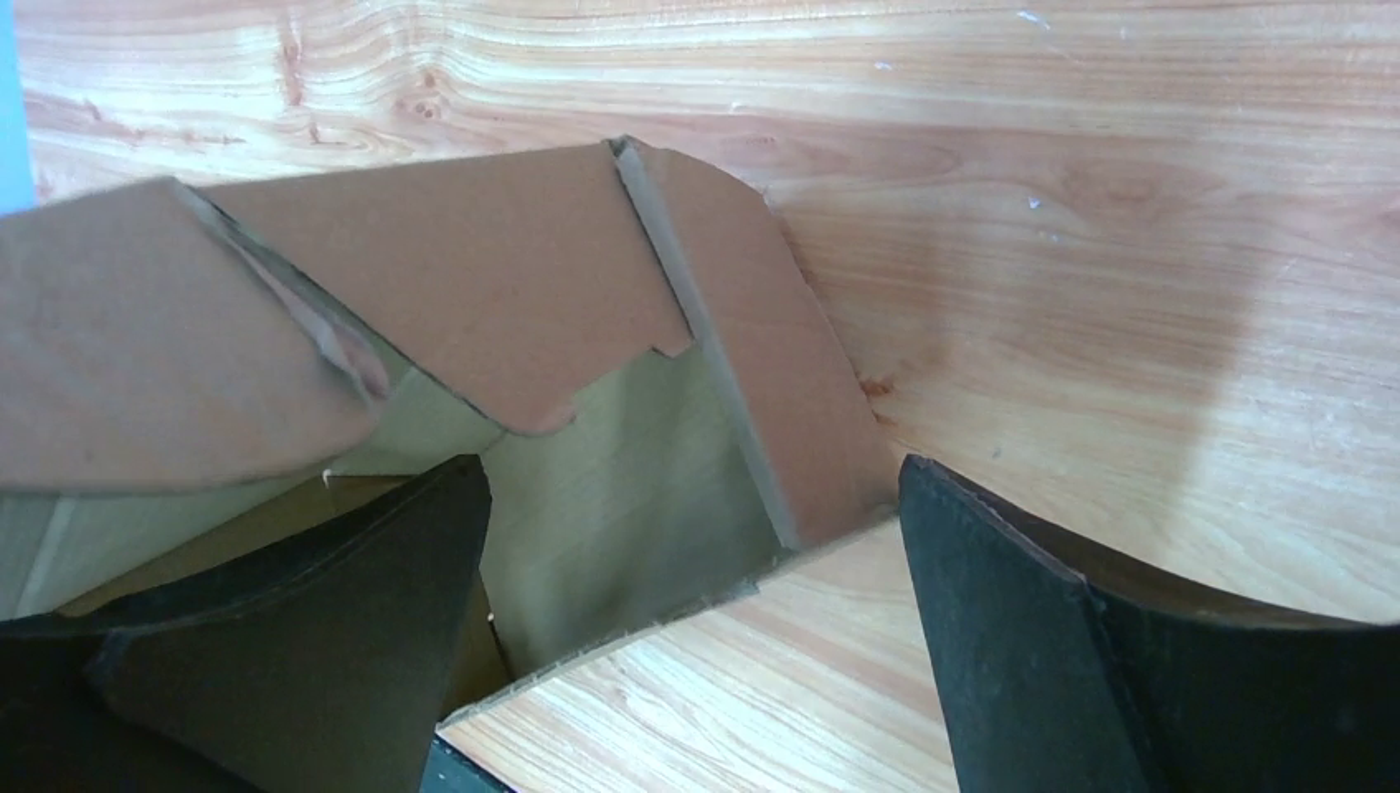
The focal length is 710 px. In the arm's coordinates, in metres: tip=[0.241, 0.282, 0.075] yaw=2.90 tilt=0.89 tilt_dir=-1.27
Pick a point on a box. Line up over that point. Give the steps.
Box: at (284, 339)
Going straight down, the gripper lands at: (794, 428)
Gap right in the image ≈ -0.004 m
Gap up in the image ≈ 0.034 m
Image right, in the arm's axes = (cos(yaw), sin(yaw)) = (cos(2.90), sin(2.90)) = (-0.971, 0.239)
Image up, in the arm's axes = (-sin(yaw), cos(yaw)) = (-0.239, -0.971)
Move = gap right × image right + gap up × image up = -0.004 × (-0.971, 0.239) + 0.034 × (-0.239, -0.971) = (-0.004, -0.034) m
Target = tip + move = (0.241, 0.282) + (-0.004, -0.034) = (0.237, 0.248) m
Length of the move = √((-0.004)² + (-0.034)²) = 0.034 m
Lined up to begin with (within 0.02 m)? 0.034 ≥ 0.02, so no
